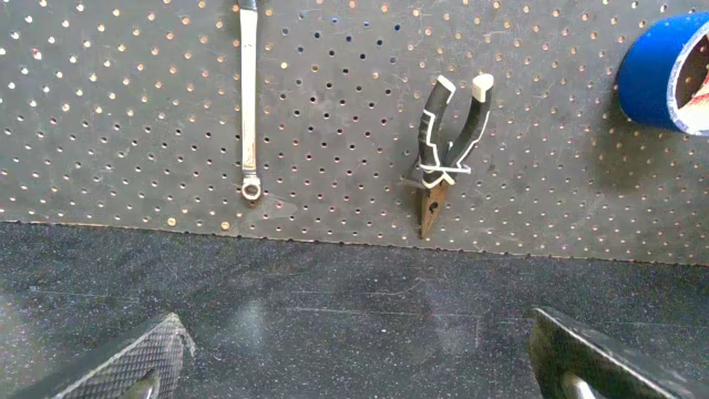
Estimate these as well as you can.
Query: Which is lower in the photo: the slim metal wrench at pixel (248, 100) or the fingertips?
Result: the fingertips
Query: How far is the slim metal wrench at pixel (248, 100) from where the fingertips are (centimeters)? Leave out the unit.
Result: 25
